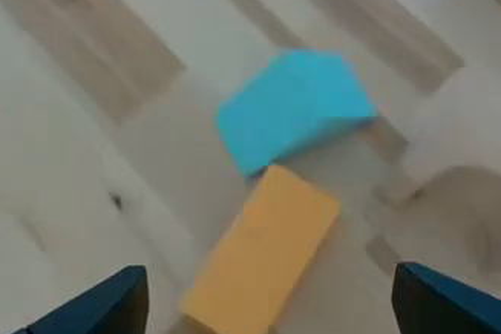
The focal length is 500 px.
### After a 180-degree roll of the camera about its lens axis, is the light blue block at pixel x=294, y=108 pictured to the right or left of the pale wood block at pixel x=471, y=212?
Right.

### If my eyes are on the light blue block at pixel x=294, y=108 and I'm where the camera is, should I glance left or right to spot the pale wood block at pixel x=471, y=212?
Right.

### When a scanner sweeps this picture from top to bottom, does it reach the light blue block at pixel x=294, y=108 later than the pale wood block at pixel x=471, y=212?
No.

